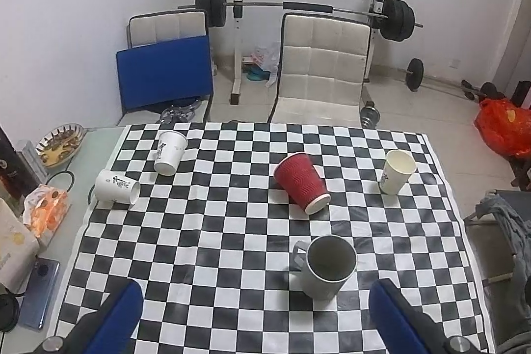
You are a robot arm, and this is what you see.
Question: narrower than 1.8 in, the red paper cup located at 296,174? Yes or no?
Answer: No.

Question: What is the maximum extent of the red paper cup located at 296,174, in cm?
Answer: About 12.6 cm.

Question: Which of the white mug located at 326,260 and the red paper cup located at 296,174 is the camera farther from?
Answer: The red paper cup.

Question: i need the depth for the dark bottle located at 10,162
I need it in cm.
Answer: About 51.3 cm.

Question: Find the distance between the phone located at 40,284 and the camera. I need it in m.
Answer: About 0.500 m.

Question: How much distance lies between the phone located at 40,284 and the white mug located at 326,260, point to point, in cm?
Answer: About 58.1 cm.

